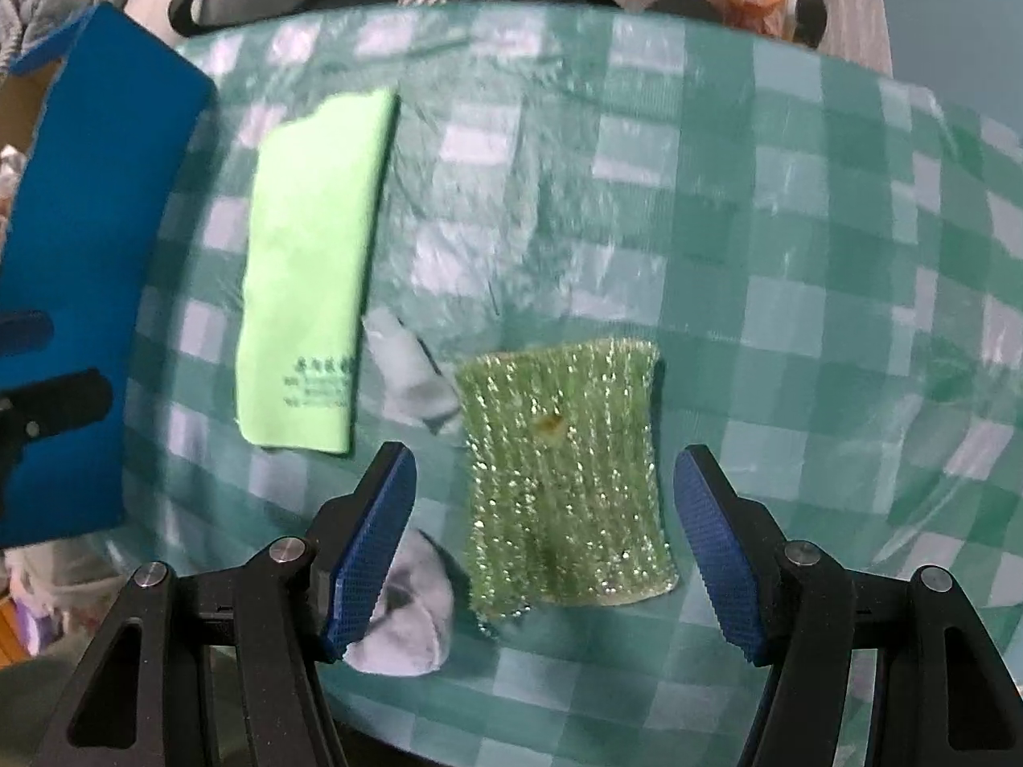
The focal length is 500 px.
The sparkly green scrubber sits 17.7 centimeters from the camera.
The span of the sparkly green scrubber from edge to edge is 7.1 centimeters.
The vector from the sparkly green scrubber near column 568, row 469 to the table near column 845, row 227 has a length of 15.5 centimeters.
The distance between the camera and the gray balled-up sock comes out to 15.5 centimeters.
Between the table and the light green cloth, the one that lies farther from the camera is the light green cloth.
